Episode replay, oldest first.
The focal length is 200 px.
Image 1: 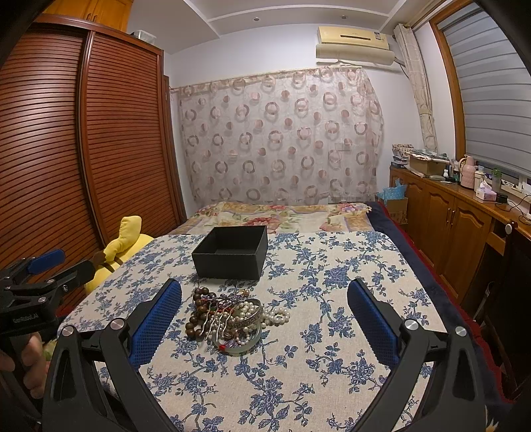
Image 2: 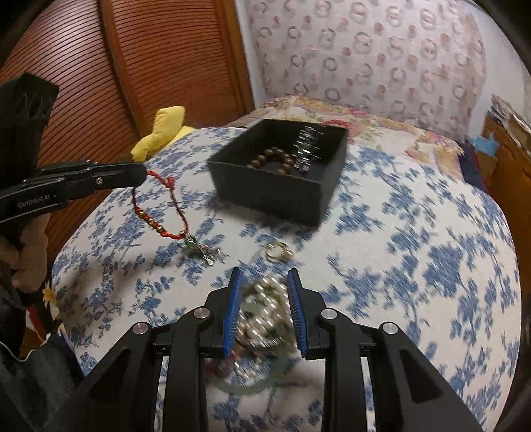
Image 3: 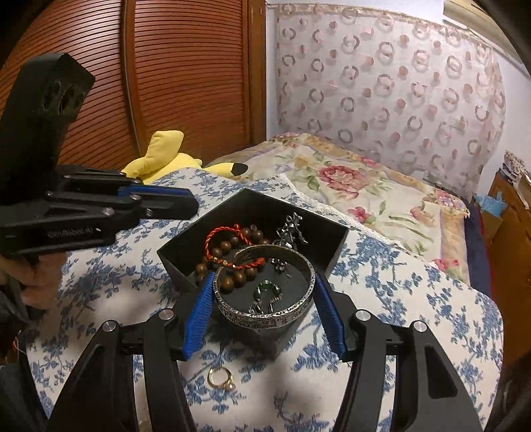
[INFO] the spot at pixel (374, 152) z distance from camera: 65 inches
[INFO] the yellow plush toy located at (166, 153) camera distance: 22 inches
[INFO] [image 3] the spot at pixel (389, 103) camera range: 51 inches
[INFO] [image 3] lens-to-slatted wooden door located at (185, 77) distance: 28 inches
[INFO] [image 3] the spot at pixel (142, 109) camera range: 25 inches
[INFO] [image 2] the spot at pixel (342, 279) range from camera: 6 inches
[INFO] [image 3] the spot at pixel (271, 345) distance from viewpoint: 4 inches
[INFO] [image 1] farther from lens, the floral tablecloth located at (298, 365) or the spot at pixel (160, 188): the spot at pixel (160, 188)
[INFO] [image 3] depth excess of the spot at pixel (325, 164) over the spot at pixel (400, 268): 34 inches
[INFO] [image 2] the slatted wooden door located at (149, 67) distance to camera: 23 inches
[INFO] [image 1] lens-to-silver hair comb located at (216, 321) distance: 10 inches
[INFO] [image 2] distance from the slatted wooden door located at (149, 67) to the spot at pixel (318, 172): 36 inches
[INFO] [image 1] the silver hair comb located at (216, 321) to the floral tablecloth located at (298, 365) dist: 5 inches
